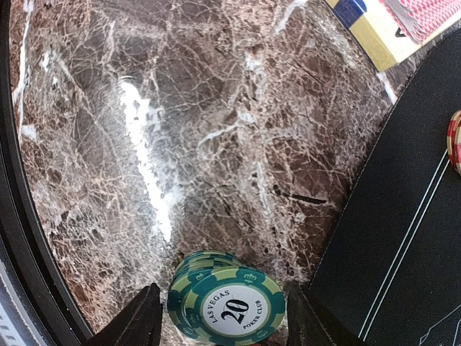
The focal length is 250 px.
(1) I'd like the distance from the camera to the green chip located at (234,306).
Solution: Maybe 85 millimeters.
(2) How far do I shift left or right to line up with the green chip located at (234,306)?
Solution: Should be 4 millimeters to the right.
